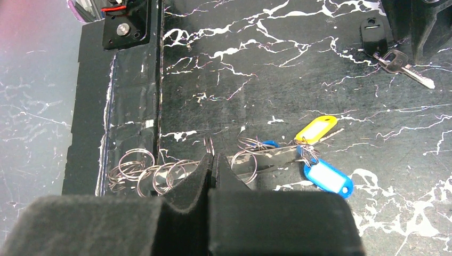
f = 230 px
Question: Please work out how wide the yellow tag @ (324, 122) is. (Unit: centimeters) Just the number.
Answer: 1.8

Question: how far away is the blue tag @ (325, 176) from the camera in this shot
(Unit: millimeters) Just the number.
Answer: 205

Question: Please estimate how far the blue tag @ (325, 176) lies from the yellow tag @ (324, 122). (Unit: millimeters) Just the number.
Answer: 50

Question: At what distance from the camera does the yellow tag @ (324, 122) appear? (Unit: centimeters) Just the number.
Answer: 21.8

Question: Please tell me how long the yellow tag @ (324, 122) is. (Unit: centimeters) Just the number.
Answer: 3.5

